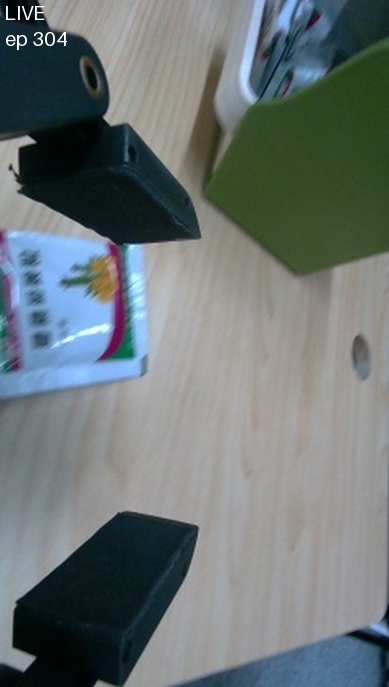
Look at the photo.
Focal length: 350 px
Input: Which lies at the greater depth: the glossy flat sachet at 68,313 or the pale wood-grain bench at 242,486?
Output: the pale wood-grain bench
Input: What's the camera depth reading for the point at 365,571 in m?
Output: 0.332 m
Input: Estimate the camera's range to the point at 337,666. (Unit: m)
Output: 1.351 m
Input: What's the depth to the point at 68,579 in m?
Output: 0.073 m
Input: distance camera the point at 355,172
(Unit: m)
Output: 0.194 m
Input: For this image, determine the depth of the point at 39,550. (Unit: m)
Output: 0.145 m
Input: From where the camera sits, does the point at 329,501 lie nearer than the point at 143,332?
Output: nope
